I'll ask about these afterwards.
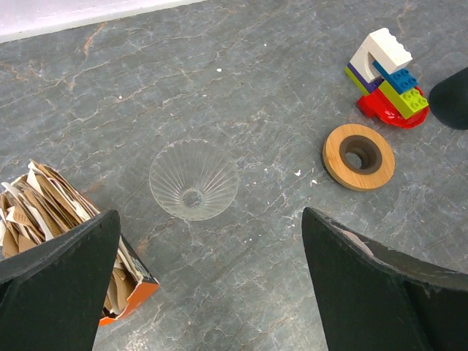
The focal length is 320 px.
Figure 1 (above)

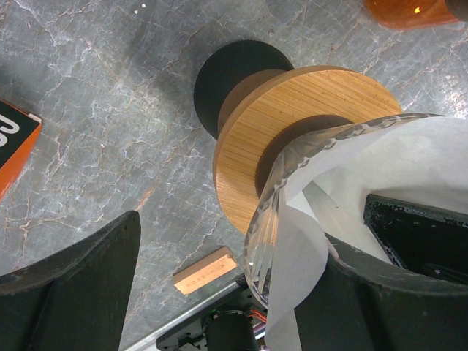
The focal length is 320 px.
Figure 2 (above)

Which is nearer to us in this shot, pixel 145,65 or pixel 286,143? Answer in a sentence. Between pixel 145,65 and pixel 286,143, the one closer to the camera is pixel 286,143.
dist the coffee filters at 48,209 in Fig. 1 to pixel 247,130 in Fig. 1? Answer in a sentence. Going straight from the coffee filters at 48,209 in Fig. 1 to pixel 247,130 in Fig. 1 covers 29.6cm.
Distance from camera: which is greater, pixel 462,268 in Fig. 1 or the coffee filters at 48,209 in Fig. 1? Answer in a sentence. Of pixel 462,268 in Fig. 1 and the coffee filters at 48,209 in Fig. 1, the one with the larger depth is pixel 462,268 in Fig. 1.
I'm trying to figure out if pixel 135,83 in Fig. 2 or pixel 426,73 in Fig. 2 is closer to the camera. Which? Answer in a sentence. Looking at pixel 135,83 in Fig. 2 and pixel 426,73 in Fig. 2, the camera sits closer to pixel 135,83 in Fig. 2.
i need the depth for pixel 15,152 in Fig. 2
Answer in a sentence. The image puts pixel 15,152 in Fig. 2 at a depth of 20.9cm.
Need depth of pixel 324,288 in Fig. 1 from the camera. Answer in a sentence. The camera sees pixel 324,288 in Fig. 1 at a depth of 12.1cm.
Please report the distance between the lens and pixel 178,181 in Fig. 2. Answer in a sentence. By my estimate, pixel 178,181 in Fig. 2 is 31.3cm from the camera.
